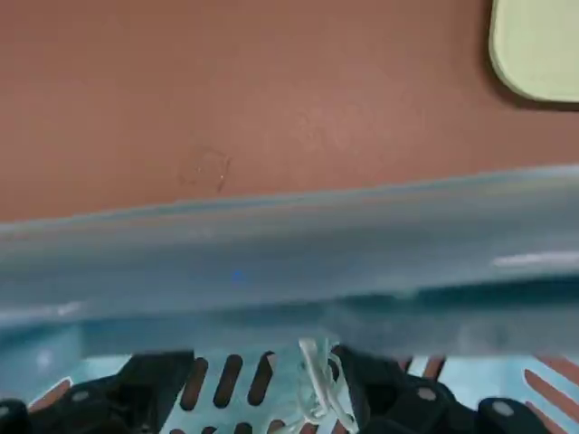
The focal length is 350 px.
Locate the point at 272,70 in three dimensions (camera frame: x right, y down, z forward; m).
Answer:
(-0.011, -0.087, 0.202)

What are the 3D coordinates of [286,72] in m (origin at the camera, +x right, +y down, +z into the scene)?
(-0.003, -0.086, 0.202)

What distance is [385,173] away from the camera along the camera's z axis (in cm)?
20.7

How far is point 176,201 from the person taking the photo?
0.689 ft

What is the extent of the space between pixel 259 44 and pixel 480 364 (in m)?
0.237

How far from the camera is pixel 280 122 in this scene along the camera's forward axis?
205mm

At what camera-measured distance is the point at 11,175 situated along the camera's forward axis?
0.692 ft

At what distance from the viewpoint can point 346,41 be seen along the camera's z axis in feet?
0.655

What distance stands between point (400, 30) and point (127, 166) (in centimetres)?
17.9

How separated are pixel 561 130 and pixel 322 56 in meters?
0.146

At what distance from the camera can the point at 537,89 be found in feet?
0.653

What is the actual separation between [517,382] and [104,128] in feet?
0.956

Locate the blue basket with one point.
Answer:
(270, 261)

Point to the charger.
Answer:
(313,372)

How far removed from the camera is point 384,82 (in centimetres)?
20.2

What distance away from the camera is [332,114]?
0.204m
